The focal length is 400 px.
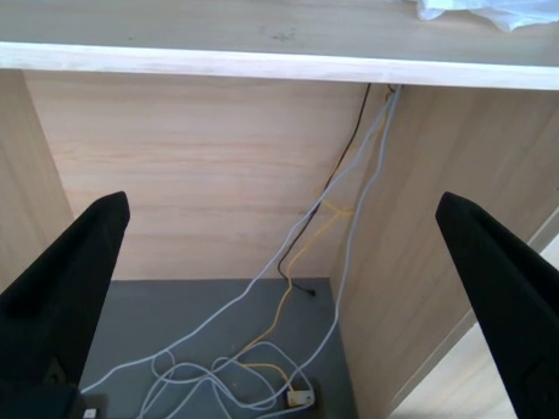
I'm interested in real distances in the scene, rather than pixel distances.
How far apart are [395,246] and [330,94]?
0.33m

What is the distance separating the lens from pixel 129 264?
1.15 metres

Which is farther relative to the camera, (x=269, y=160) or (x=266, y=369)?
(x=266, y=369)

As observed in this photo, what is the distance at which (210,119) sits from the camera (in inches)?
33.40

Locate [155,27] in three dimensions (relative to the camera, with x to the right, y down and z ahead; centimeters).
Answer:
(-8.7, -12.8, 28.6)

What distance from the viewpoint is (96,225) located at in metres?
0.11

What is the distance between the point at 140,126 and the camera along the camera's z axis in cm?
84.1

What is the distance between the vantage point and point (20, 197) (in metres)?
0.73

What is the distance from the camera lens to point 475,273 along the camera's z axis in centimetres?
11.5

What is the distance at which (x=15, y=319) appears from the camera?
78 mm

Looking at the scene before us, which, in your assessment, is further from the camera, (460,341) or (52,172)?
(52,172)

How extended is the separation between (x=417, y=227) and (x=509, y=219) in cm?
22.4

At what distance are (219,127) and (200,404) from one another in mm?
677

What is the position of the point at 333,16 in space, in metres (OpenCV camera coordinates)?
(0.043, -0.154, 0.334)

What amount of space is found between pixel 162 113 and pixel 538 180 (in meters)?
0.66

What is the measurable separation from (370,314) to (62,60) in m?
0.85

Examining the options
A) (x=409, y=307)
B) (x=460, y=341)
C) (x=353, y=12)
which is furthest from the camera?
(x=409, y=307)

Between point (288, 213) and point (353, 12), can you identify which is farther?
point (288, 213)

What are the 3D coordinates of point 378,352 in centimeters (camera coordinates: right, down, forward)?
(21.8, 31.9, 91.0)

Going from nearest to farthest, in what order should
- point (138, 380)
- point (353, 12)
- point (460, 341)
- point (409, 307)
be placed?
point (353, 12) → point (460, 341) → point (409, 307) → point (138, 380)

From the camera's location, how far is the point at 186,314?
1.14m

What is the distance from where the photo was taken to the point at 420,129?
2.443 ft

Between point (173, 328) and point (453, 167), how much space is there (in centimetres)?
82.2
